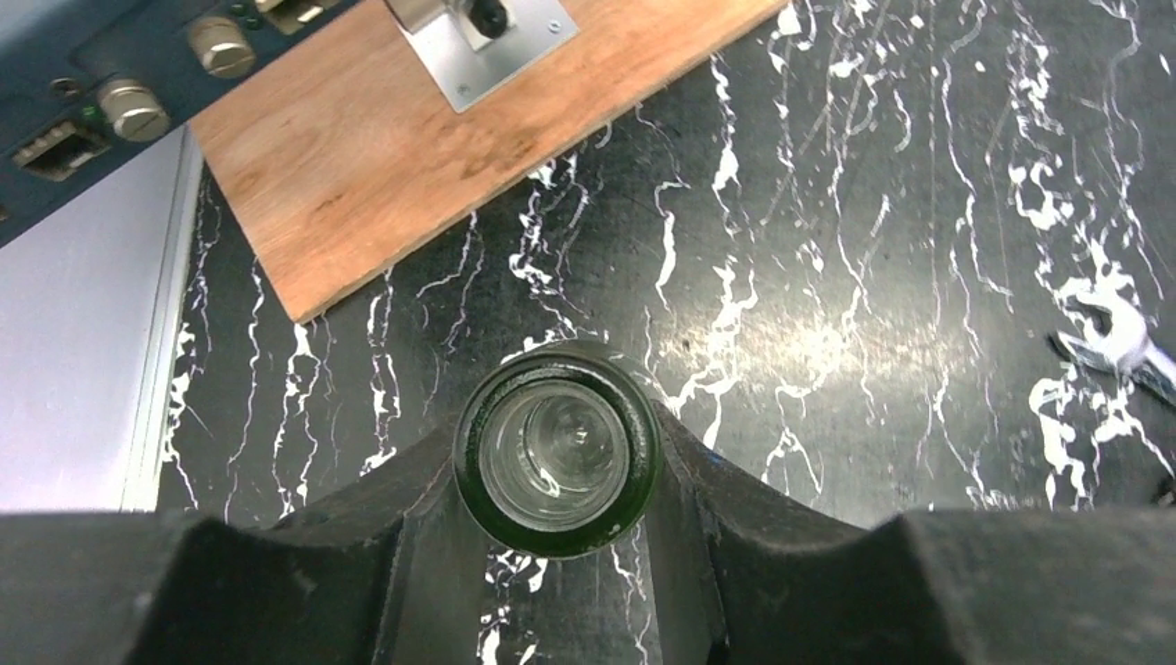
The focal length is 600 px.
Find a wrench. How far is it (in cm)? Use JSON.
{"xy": [1121, 352], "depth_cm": 34.0}
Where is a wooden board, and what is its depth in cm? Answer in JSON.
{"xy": [352, 166], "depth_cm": 41.3}
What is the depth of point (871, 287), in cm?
36.7
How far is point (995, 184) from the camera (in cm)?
36.4
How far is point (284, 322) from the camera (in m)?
0.42
